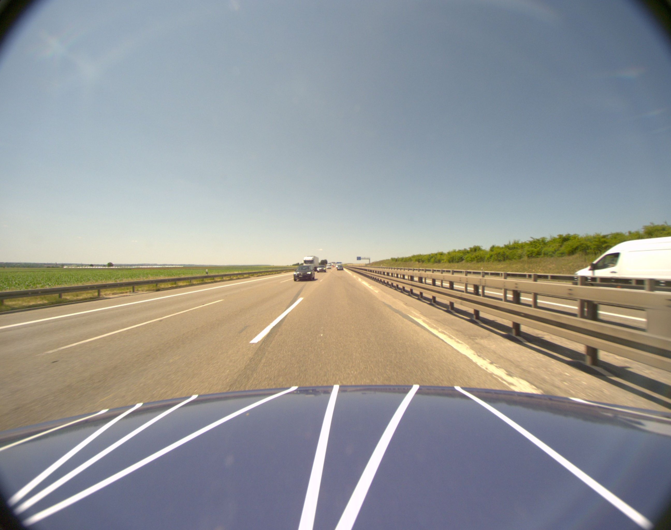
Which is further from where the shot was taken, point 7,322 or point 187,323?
point 7,322

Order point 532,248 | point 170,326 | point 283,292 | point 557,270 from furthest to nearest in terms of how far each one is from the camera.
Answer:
point 532,248 → point 557,270 → point 283,292 → point 170,326

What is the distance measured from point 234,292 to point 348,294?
767 centimetres

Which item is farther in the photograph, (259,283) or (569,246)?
(569,246)

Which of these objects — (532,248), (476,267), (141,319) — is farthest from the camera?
(476,267)

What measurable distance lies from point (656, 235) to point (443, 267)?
39575 mm

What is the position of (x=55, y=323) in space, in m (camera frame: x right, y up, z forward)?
(-9.20, -1.81, 7.69)

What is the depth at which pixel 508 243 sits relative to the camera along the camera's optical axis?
1780 inches

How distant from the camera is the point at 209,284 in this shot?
888 inches

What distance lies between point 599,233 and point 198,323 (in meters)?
45.6

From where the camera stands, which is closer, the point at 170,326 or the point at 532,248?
the point at 170,326

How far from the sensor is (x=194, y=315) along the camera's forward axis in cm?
832

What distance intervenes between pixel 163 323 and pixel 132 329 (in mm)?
787

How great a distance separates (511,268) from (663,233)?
1648 centimetres

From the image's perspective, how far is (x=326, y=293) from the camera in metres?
13.9

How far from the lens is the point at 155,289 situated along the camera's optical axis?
16723 mm

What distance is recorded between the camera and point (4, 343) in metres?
5.67

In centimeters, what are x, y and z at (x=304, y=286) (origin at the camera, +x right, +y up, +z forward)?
(-255, -146, 1839)

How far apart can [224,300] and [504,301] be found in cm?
1240

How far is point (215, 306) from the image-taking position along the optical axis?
10.0 m

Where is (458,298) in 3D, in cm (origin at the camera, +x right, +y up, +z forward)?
(560, -142, 1089)

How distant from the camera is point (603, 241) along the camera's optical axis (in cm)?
2751

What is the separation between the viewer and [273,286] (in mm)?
19539
